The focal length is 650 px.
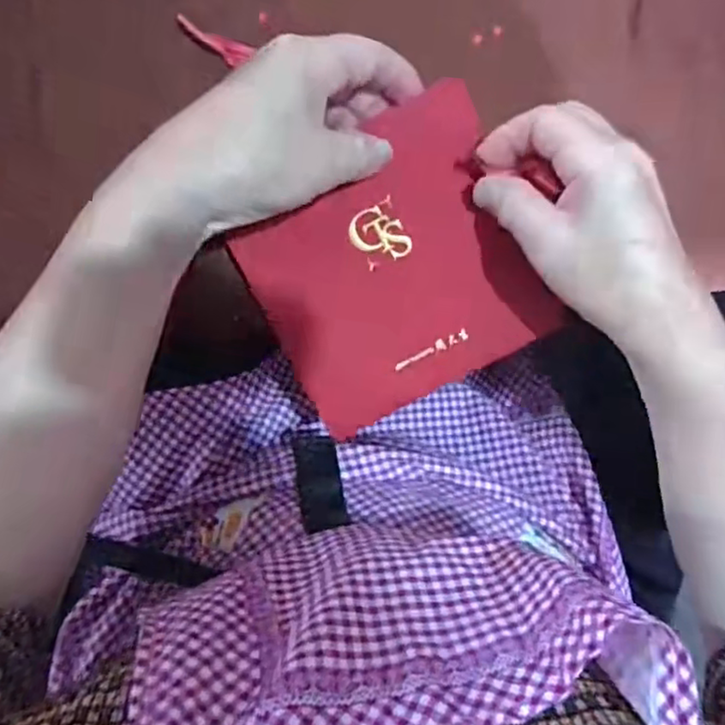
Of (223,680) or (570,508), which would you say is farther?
(570,508)

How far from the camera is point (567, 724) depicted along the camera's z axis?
220 mm

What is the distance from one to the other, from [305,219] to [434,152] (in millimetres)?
72

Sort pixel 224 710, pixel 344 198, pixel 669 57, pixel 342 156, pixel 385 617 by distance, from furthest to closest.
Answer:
pixel 669 57
pixel 344 198
pixel 342 156
pixel 385 617
pixel 224 710

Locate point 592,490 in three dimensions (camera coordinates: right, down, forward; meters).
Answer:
(0.141, 0.078, 0.395)

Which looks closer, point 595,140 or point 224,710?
point 224,710

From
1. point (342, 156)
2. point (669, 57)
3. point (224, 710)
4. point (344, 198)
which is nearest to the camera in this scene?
point (224, 710)

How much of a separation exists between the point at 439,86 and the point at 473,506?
22.8 centimetres

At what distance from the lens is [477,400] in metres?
0.432

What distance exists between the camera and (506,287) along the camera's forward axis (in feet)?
1.105

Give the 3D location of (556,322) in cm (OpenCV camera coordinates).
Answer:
(10.2, -2.1, 33.8)

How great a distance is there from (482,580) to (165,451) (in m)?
0.210

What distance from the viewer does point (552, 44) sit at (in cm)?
37.7

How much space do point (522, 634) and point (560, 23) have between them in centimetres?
33.2

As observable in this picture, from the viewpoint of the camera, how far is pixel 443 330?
0.344 metres

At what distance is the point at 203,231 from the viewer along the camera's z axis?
0.269 meters

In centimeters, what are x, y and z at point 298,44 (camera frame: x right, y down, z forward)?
(-2.5, -12.7, 25.8)

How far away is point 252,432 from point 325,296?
0.373 feet

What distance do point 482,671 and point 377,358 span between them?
0.162m

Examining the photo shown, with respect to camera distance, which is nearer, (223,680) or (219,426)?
(223,680)

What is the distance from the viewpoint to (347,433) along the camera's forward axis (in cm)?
34.5

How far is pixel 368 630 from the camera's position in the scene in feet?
0.816

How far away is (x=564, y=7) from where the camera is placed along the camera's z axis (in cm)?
36.8
